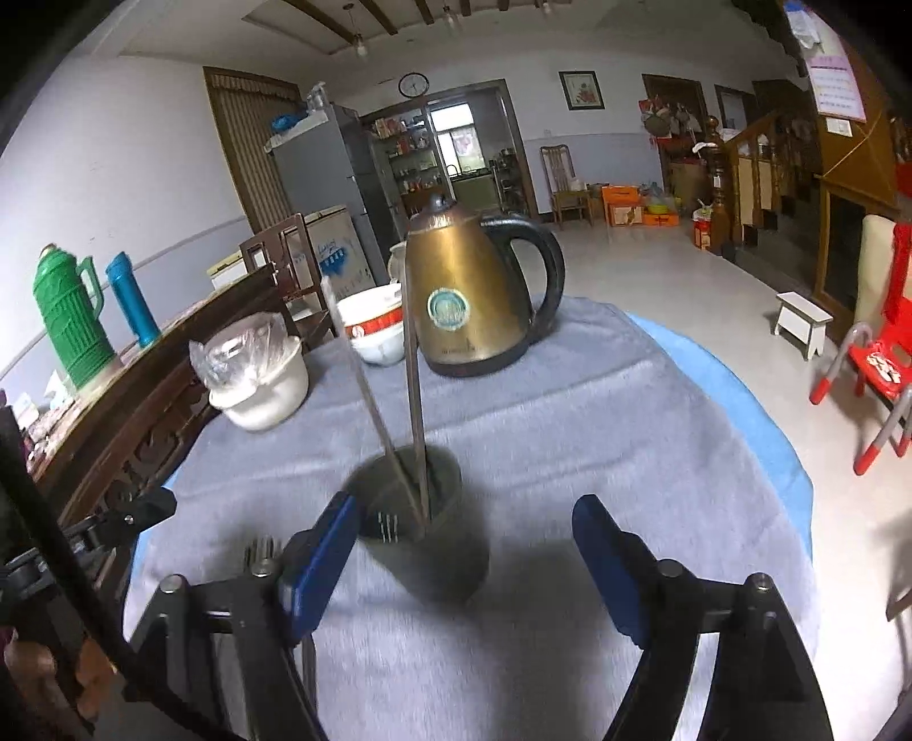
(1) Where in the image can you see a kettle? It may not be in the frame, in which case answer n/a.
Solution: column 472, row 297
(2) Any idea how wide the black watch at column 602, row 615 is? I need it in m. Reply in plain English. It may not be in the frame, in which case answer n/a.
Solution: n/a
